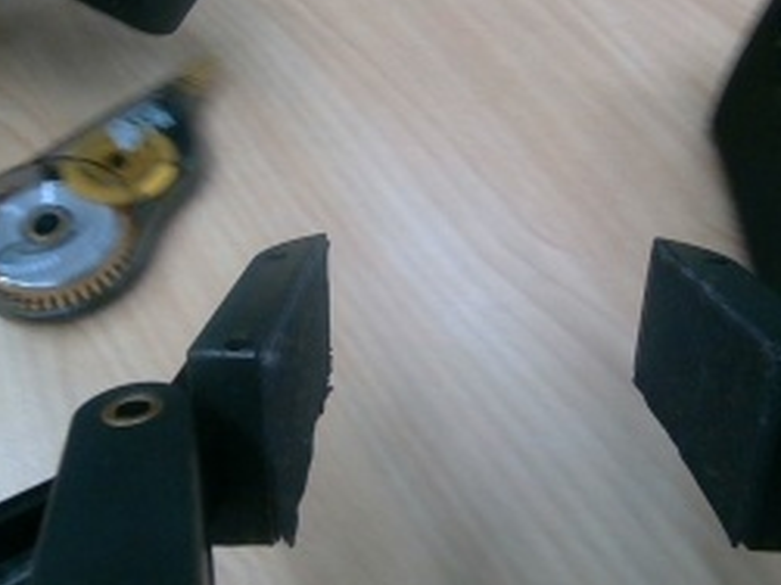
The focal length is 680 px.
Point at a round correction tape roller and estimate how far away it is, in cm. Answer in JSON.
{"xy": [60, 222], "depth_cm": 17.6}
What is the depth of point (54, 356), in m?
0.17
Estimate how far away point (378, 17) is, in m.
0.26
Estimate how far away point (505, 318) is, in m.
0.19
